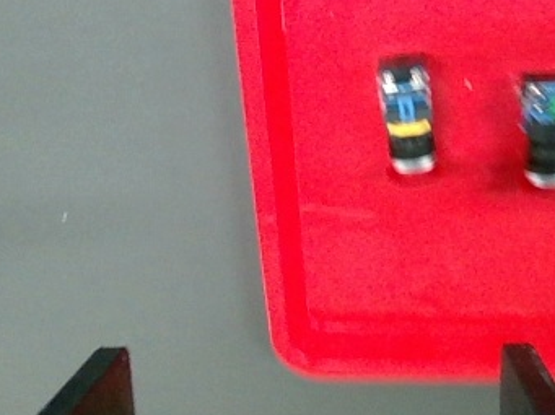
Operator: how far sideways is the red tray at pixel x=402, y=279 from the tool tip
Report lengths in centimeters. Format: JSON Count right as positive.
Robot: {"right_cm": 4.2}
Operator: How far should the end effector advance along its axis to be level with the red tray, in centimeters? Format: JSON
Robot: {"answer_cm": 28.4}
